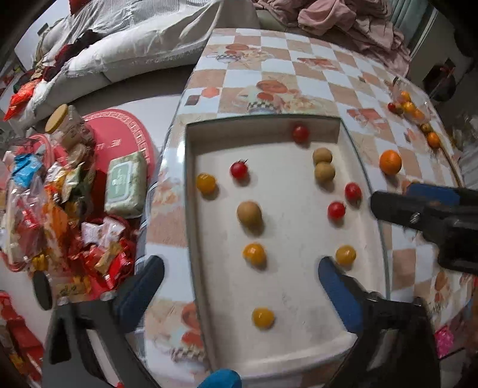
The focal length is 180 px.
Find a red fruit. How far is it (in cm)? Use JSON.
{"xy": [336, 210], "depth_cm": 18.7}
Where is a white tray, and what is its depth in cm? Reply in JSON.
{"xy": [307, 334], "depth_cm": 16.1}
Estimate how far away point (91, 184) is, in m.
0.346
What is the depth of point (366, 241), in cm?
19.4
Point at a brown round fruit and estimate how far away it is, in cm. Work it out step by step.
Pixel: (249, 214)
Endpoints: (247, 200), (250, 226)
Size in pixels = sqrt((250 - 247)**2 + (226 - 200)**2) = 26 px
True size ~ 2.5 cm
Depth = focal length * true size / size in pixels = 180 * 2.5 / 26 = 17.3 cm
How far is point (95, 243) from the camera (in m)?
0.326
